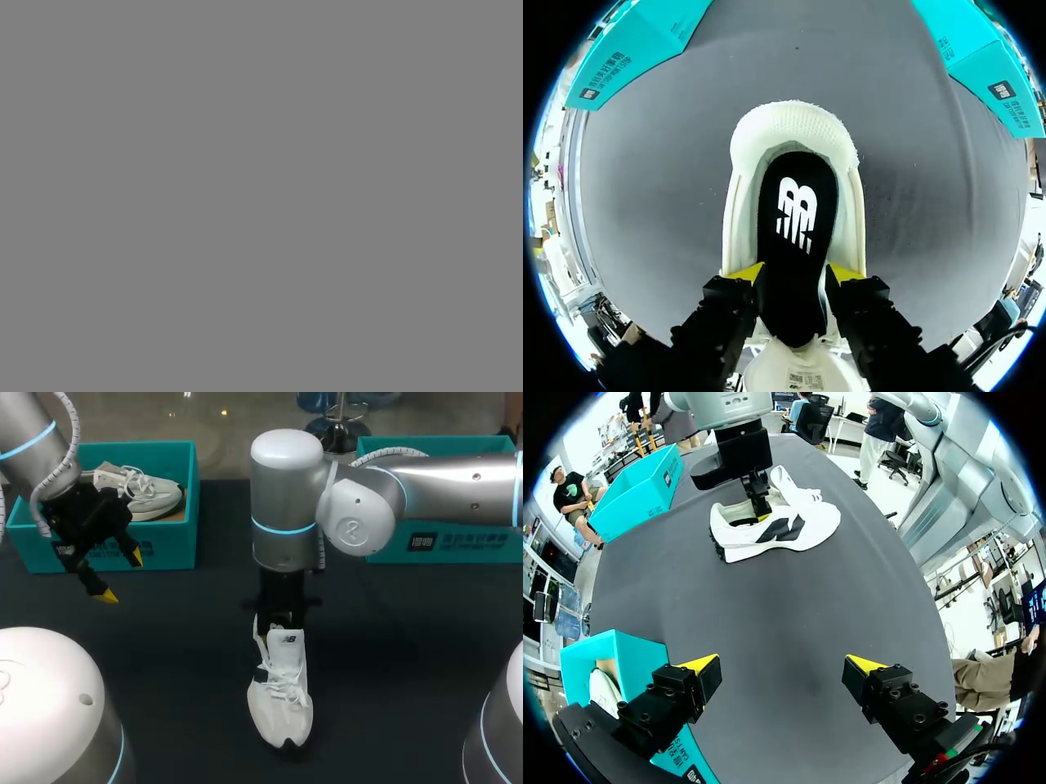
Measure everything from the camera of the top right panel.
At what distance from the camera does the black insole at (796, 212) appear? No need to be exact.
13 centimetres, roughly.
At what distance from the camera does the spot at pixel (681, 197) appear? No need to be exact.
17 centimetres, roughly.
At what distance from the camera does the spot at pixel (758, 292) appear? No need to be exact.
8 centimetres, roughly.
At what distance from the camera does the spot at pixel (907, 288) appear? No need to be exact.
18 centimetres, roughly.
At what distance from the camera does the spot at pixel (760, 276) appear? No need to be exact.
9 centimetres, roughly.
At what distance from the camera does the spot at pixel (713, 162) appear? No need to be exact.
16 centimetres, roughly.
